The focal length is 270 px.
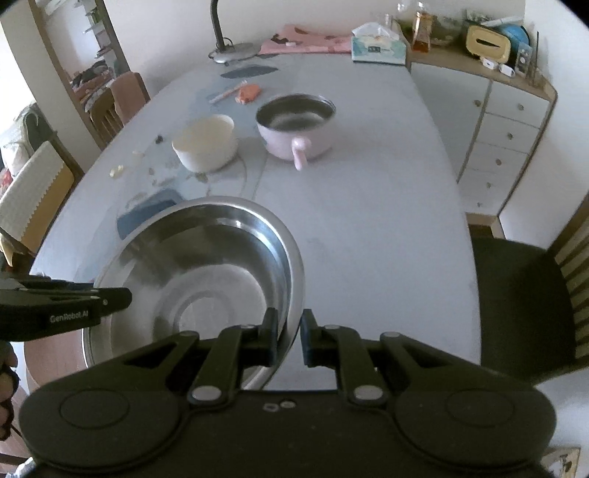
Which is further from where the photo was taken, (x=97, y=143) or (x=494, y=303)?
(x=97, y=143)

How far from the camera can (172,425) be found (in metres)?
0.043

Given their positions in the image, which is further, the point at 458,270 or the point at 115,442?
the point at 458,270

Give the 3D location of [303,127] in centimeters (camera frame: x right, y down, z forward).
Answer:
(2.4, -20.8, 43.1)

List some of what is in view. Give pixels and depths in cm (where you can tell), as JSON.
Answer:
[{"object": "white drawer cabinet", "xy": [504, 125], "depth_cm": 68.9}, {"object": "long oval table", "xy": [368, 221], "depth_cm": 34.4}, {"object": "cream bowl", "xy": [205, 142]}, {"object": "handle", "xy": [299, 153], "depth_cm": 35.3}, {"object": "dark chair", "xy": [522, 305]}, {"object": "large steel bowl", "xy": [199, 272], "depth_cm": 20.8}]

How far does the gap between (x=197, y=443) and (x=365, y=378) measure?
43 mm

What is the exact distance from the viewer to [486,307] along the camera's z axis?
1.771 feet

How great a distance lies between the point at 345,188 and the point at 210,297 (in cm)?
26.0

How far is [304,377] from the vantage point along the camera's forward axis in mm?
254

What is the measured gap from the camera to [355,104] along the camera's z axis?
511 millimetres

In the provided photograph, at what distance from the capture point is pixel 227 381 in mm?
61

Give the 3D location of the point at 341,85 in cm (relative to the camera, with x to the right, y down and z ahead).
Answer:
(12.6, -40.0, 56.9)

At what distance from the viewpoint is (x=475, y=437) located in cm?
3.4

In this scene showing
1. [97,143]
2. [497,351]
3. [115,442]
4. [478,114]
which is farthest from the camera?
[97,143]

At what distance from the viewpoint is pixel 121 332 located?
0.175m

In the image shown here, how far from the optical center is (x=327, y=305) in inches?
11.52

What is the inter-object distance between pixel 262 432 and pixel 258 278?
0.148 m

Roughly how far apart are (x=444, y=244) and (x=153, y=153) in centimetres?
56.7
